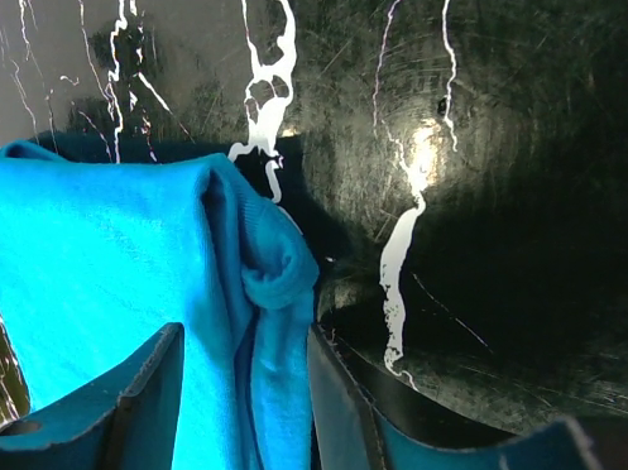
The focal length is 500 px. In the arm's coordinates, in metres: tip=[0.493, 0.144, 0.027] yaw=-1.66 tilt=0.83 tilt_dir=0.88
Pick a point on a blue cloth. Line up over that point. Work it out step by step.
Blue cloth: at (97, 254)
Spot straight below the gripper: (244, 333)
Gap right in the picture ≈ -0.054 m
Gap up in the picture ≈ 0.015 m
Picture right, in the arm's axes = (cos(yaw), sin(yaw)) = (cos(-1.66), sin(-1.66)) = (-0.089, -0.996)
Picture up, in the arm's axes = (-sin(yaw), cos(yaw)) = (0.996, -0.089)
Move = gap right * picture right + gap up * picture up = -0.054 * (-0.089, -0.996) + 0.015 * (0.996, -0.089) = (0.020, 0.052) m
Goal = tip + move = (0.493, 0.144) + (0.020, 0.052) = (0.513, 0.196) m
Length of the move = sqrt(0.020^2 + 0.052^2) = 0.056 m
Already lined up (within 0.02 m)? 0.056 >= 0.02, so no
